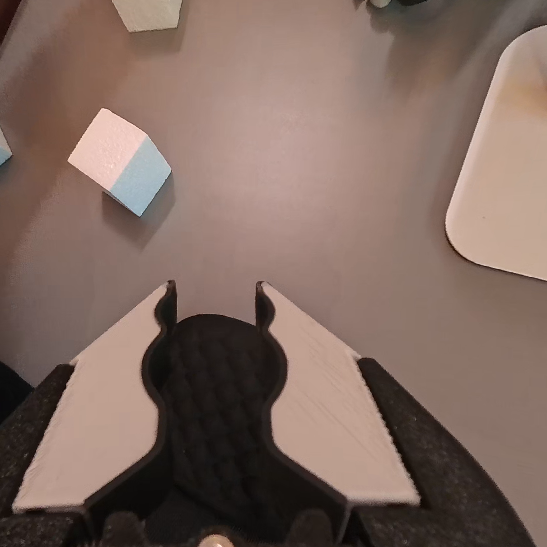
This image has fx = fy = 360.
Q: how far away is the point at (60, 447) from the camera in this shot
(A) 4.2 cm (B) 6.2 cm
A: B
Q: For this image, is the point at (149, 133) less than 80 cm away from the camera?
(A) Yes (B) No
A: A
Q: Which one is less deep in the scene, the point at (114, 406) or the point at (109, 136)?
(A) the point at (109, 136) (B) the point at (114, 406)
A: B
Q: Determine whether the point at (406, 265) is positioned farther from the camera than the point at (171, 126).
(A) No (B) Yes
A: A
